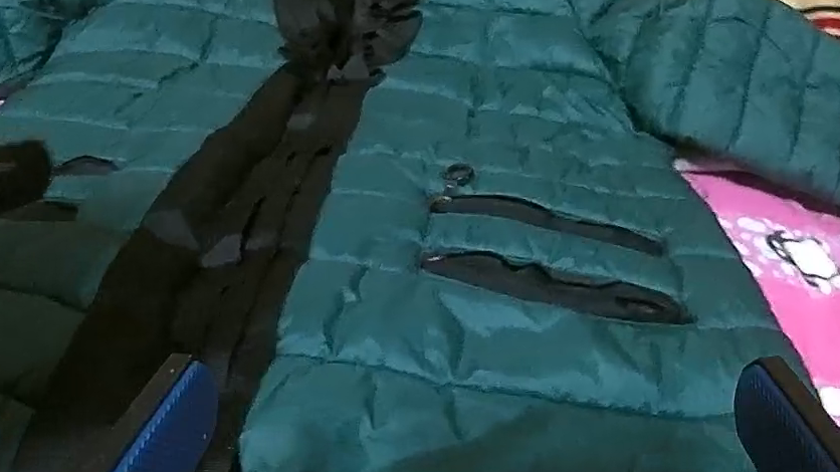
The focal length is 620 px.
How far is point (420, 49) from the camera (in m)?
0.44
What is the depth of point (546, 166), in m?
0.33
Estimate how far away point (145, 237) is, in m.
0.23
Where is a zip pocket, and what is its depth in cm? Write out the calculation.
Pixel: (463, 204)
Edge pixels: (436, 197), (659, 241)
Apparent size = sqrt((659 - 436)**2 + (241 - 197)**2) = 227 px
Real size ~ 11.0 cm
Depth = focal length * real size / apparent size = 620 * 11.0 / 227 = 30.0 cm
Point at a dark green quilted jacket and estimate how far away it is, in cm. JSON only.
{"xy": [363, 155], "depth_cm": 31.2}
